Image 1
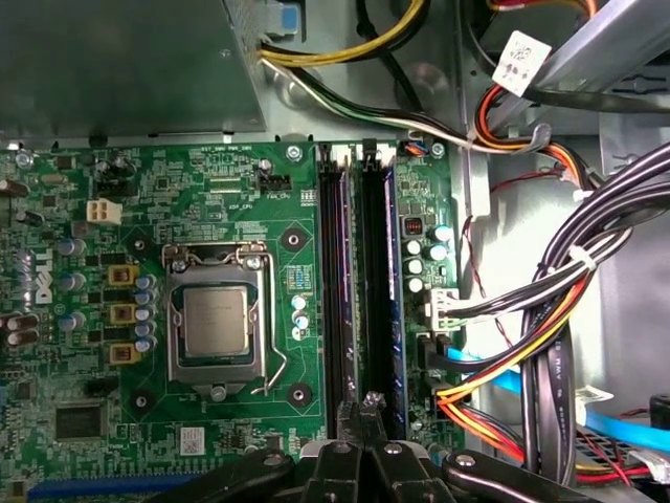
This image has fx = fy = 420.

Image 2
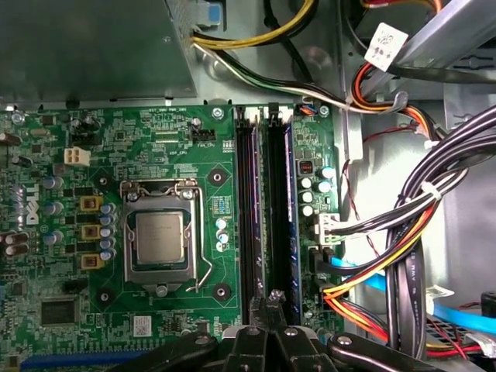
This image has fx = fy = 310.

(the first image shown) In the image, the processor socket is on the left.
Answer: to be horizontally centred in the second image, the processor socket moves right.
